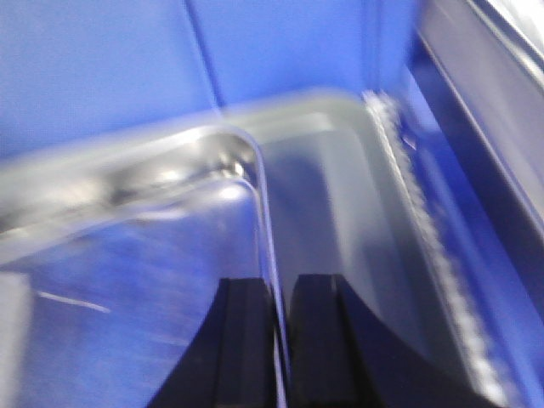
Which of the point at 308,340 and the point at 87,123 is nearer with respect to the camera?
the point at 308,340

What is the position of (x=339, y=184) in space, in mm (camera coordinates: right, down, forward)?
(36, -2, 229)

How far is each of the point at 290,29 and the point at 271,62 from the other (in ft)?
0.077

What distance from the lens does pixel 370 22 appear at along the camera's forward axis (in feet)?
0.828

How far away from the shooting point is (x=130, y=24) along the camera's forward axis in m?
0.236

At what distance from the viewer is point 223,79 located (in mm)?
269

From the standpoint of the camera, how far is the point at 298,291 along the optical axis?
0.100 metres

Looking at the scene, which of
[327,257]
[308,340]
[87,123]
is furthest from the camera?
[87,123]

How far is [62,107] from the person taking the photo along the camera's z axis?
10.40 inches

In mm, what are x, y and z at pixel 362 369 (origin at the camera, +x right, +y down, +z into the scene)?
(15, 30, 72)

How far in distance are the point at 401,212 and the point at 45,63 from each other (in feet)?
0.706

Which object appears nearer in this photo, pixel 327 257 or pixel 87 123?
pixel 327 257

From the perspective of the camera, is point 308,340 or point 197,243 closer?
point 308,340

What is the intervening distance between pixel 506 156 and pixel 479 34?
0.247ft

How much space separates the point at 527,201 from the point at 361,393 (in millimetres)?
173

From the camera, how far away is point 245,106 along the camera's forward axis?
0.282 meters

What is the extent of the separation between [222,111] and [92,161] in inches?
3.42

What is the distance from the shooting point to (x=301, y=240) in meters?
0.225

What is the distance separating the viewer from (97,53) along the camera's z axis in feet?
0.810

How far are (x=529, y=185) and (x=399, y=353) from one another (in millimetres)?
170

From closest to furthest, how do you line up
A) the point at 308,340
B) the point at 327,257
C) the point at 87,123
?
the point at 308,340 → the point at 327,257 → the point at 87,123

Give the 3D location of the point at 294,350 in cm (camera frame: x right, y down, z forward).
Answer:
(0.4, 3.1, 8.2)

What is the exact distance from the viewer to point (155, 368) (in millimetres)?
202
